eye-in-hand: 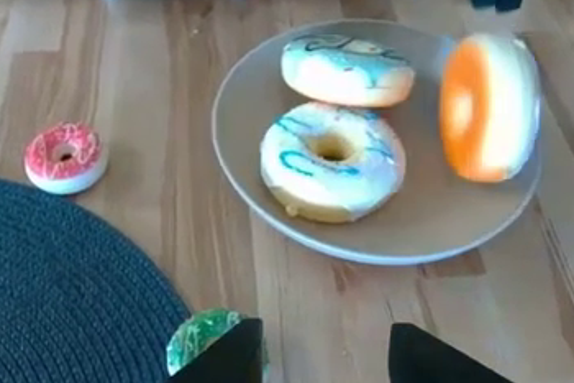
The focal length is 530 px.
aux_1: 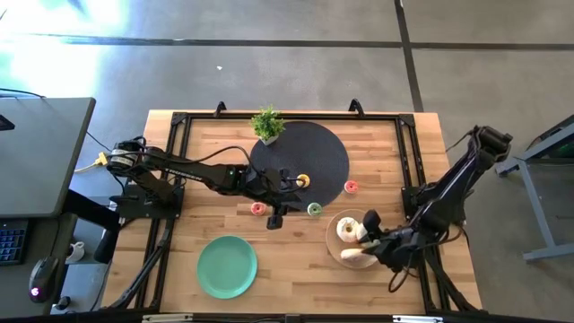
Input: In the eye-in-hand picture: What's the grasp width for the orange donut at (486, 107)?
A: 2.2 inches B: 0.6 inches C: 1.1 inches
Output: A
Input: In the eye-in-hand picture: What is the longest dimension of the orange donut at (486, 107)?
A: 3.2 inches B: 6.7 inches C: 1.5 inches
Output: A
